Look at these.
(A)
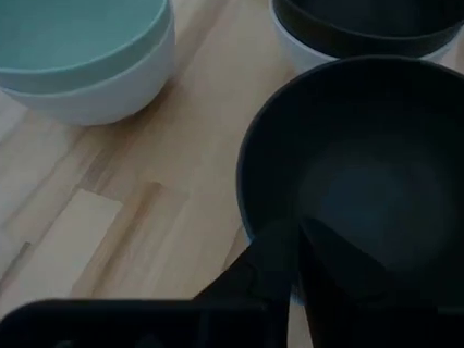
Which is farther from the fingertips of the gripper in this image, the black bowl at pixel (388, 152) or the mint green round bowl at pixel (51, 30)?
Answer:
mint green round bowl
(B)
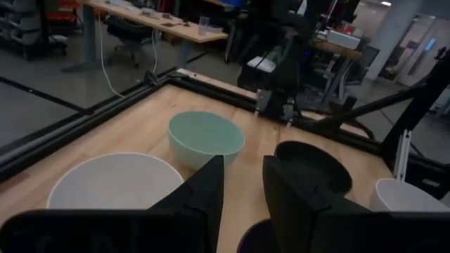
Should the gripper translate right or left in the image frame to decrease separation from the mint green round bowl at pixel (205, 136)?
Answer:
left
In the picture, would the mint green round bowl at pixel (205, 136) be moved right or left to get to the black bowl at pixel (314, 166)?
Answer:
right
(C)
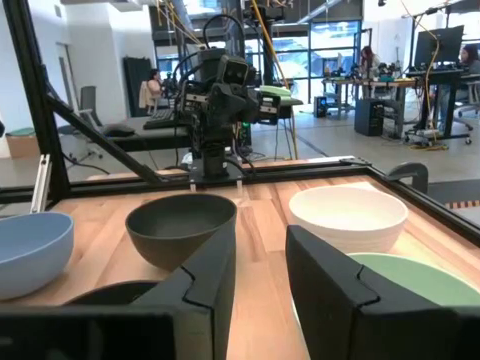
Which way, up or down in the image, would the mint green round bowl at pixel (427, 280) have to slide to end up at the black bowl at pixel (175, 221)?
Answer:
up
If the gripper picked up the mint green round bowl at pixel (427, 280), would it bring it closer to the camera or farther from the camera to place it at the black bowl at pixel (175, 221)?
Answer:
farther
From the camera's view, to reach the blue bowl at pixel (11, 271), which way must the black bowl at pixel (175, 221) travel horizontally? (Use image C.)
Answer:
left
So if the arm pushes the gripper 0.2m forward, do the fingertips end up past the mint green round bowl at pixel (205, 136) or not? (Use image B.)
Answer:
no
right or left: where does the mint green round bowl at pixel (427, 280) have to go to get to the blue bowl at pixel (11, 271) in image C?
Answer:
left
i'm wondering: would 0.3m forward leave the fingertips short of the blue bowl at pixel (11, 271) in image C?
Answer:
no
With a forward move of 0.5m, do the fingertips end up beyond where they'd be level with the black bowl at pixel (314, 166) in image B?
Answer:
yes
